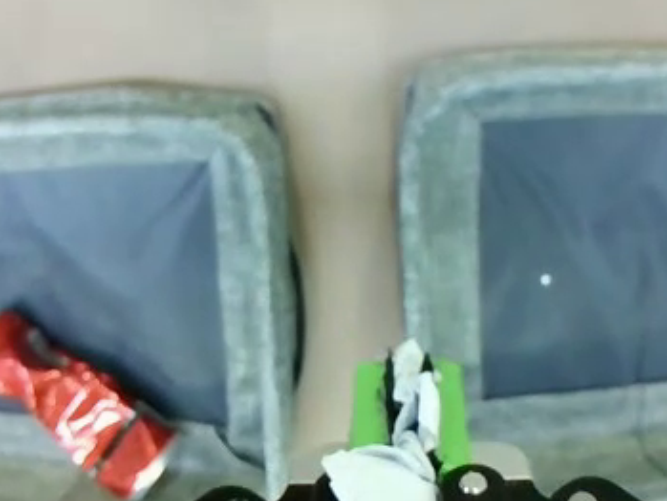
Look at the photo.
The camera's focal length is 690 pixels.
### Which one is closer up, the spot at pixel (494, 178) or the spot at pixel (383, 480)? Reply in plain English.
the spot at pixel (383, 480)

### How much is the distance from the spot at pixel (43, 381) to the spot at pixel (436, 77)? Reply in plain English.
Approximately 25.5cm.

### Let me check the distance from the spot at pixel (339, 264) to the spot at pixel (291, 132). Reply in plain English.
Close to 7.4cm.

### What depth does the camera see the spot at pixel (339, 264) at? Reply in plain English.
Close to 36.9cm.

